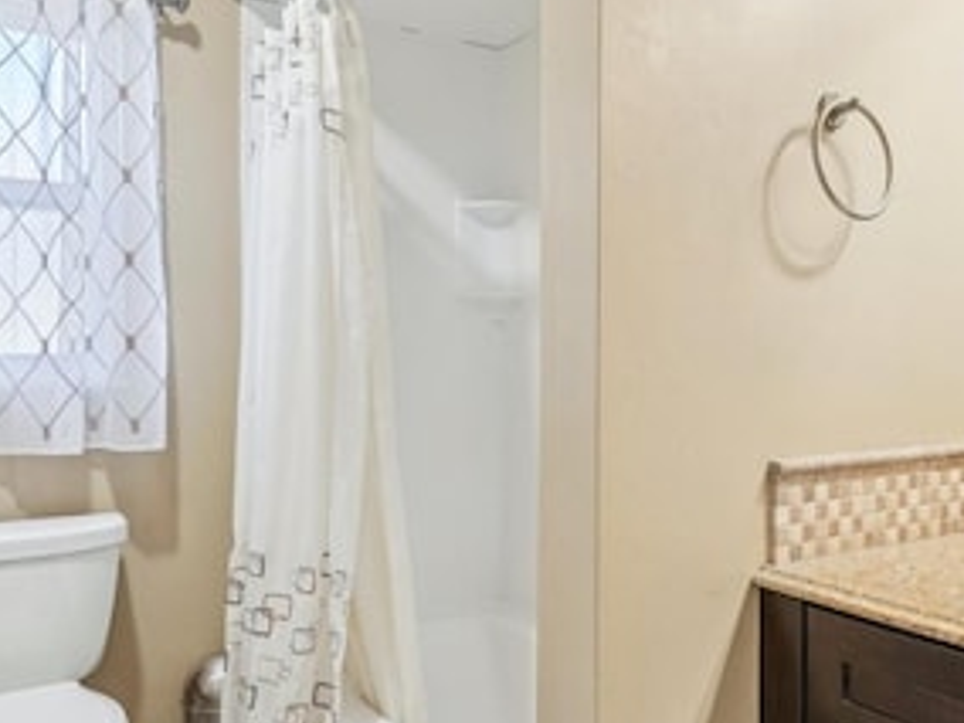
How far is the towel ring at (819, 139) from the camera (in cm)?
122.5
